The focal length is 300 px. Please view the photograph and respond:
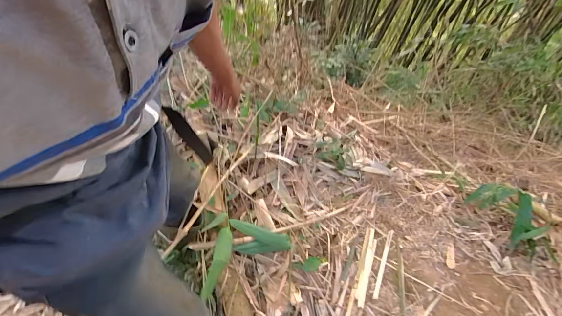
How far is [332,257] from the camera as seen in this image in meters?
1.030

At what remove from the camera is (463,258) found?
44.46 inches

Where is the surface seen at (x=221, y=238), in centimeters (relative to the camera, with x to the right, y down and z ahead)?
(-18.7, 25.1, 92.8)

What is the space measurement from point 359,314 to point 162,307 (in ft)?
2.378

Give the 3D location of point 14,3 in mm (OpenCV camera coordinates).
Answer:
(-114, -66, 127)

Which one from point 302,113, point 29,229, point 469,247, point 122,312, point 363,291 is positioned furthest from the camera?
point 302,113

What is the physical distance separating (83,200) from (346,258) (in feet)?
3.007

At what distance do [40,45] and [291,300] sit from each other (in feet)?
3.058

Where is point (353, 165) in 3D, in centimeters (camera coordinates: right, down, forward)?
(34.0, 3.5, 139.1)

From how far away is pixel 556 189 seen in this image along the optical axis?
2160mm

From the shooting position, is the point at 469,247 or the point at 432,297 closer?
the point at 432,297

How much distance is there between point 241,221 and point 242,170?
30.1 centimetres

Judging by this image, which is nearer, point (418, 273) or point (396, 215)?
point (418, 273)

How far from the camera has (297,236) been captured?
41.47 inches

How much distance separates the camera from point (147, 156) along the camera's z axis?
391mm

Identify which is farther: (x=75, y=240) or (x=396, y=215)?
(x=396, y=215)

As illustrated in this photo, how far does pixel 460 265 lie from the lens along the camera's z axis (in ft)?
3.611

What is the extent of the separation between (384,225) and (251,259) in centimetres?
58.0

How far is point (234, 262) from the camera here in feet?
3.131

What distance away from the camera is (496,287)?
1.068 m

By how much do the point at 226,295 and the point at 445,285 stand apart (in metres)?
0.754

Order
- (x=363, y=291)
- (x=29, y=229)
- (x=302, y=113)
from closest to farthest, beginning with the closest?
1. (x=29, y=229)
2. (x=363, y=291)
3. (x=302, y=113)

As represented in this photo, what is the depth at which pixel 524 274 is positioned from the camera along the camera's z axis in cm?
119.7
